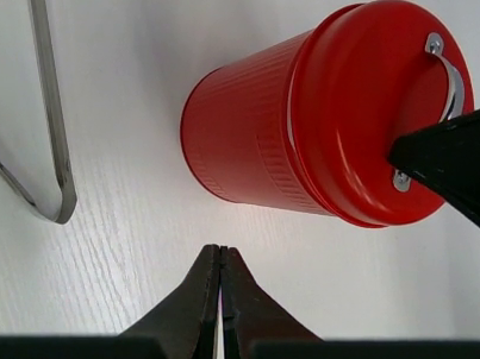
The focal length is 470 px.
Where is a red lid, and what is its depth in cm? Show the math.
Pixel: (368, 87)
Edges: (343, 217), (410, 4)
Span in the image = √((410 - 343)² + (217 - 4)²) = 223 px
Physical span ≈ 10.0 cm
Distance = focal length · physical span / span in the image = 470 · 10.0 / 223 = 21.1 cm
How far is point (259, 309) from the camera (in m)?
0.09
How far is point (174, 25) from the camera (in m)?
0.33
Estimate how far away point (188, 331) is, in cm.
8.1
